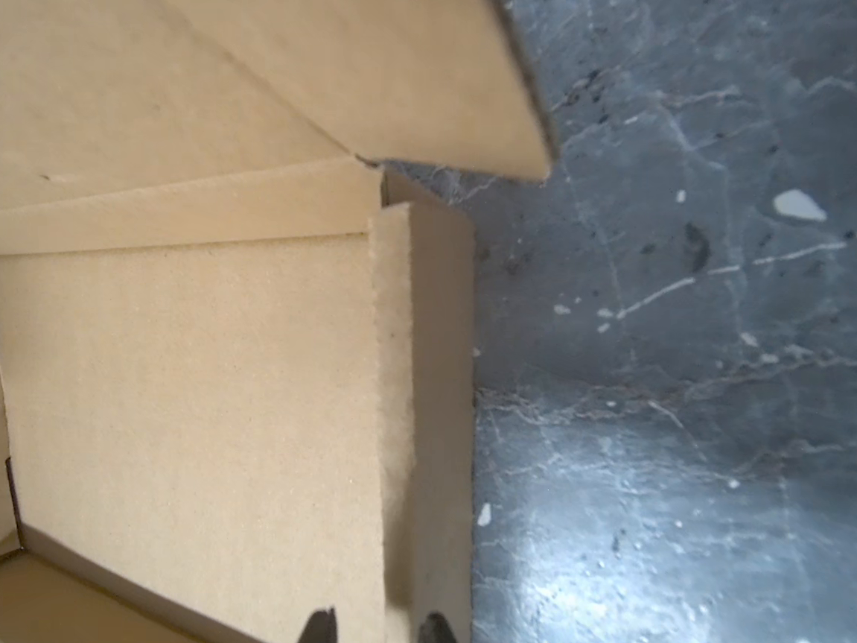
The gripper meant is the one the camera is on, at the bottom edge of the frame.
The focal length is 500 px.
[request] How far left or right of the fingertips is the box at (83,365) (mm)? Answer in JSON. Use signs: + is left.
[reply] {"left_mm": 132}
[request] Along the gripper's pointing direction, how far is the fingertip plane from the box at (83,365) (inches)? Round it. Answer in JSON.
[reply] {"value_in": 6}
